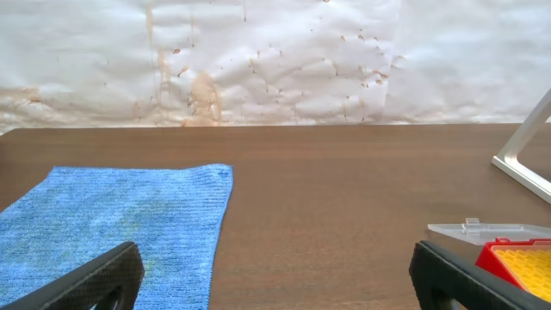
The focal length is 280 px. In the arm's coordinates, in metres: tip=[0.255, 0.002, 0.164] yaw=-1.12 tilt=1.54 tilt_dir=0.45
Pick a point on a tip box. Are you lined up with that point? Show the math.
Tip box: pixel (516, 260)
Going straight down, the gripper lands: below the image
Offset right in the image ≈ 0.204 m
Offset up in the image ≈ 0.108 m
Image right, in the arm's axes = (cos(yaw), sin(yaw)) = (cos(-1.12), sin(-1.12)) = (0.436, -0.900)
Image up, in the arm's axes = (-sin(yaw), cos(yaw)) = (0.900, 0.436)
Move = offset right × image right + offset up × image up = 0.204 × (0.436, -0.900) + 0.108 × (0.900, 0.436) = (0.186, -0.137) m
Target = tip + move = (0.255, 0.002) + (0.186, -0.137) = (0.441, -0.135) m
Distance to move = √(0.186² + (-0.137)²) = 0.231 m
Lined up (within 0.02 m)? 0.231 ≥ 0.02, so no
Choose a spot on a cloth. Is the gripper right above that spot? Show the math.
Cloth: pixel (95, 225)
Going straight down, the gripper lands: below the image
Offset right in the image ≈ -0.225 m
Offset up in the image ≈ 0.179 m
Image right, in the arm's axes = (cos(yaw), sin(yaw)) = (cos(-1.12), sin(-1.12)) = (0.436, -0.900)
Image up, in the arm's axes = (-sin(yaw), cos(yaw)) = (0.900, 0.436)
Move = offset right × image right + offset up × image up = -0.225 × (0.436, -0.900) + 0.179 × (0.900, 0.436) = (0.063, 0.281) m
Target = tip + move = (0.255, 0.002) + (0.063, 0.281) = (0.318, 0.283) m
Distance to move = √(0.063² + 0.281²) = 0.288 m
Lined up (within 0.02 m)? 0.288 ≥ 0.02, so no
